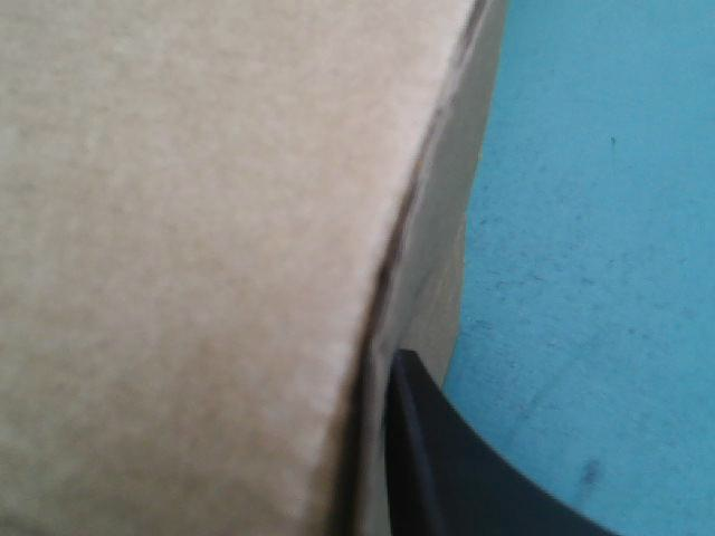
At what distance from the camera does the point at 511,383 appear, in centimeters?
23 cm.
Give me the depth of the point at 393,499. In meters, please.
0.10 m.
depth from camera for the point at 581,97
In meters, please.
0.26 m.
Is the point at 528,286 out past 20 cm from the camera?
Yes.
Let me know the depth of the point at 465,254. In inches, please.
10 in.
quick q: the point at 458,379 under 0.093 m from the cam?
No.
